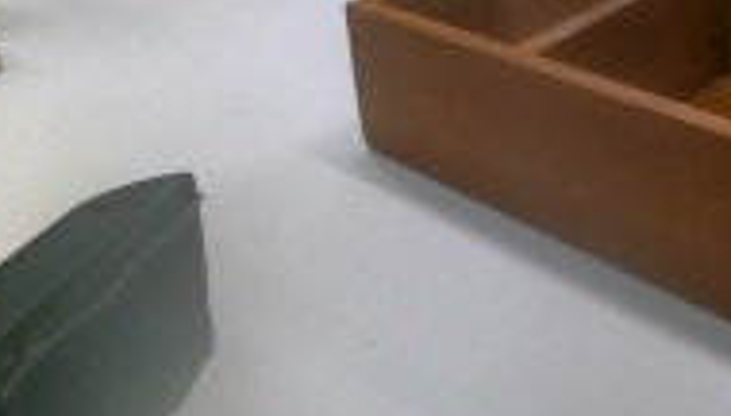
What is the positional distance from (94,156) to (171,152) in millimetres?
26

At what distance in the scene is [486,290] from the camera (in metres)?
0.22

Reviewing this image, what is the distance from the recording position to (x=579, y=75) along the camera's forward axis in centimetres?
19.9

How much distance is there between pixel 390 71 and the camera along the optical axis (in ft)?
0.83

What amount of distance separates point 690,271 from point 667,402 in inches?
1.39

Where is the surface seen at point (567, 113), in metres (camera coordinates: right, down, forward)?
(0.051, -0.023, 0.203)

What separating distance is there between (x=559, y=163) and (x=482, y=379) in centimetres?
6.0

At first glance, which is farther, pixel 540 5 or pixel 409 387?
pixel 540 5

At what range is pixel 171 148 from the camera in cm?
29.9

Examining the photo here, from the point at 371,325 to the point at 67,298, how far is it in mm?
146

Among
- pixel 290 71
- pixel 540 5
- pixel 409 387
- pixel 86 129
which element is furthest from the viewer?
pixel 290 71

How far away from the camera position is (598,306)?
0.673ft

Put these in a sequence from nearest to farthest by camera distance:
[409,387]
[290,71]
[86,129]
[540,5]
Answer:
[409,387], [540,5], [86,129], [290,71]

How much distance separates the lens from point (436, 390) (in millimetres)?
191

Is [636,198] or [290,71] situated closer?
[636,198]

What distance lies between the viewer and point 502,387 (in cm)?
18.9

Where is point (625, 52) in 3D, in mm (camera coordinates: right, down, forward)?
(78, -47, 241)

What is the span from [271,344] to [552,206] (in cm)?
8.1

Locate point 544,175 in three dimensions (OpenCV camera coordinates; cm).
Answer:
(4.9, -0.9, 22.0)

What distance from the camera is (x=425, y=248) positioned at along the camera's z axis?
0.23 m

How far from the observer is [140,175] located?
11.31 inches

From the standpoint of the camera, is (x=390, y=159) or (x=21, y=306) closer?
(x=21, y=306)

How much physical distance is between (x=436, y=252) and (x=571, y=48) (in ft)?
0.22
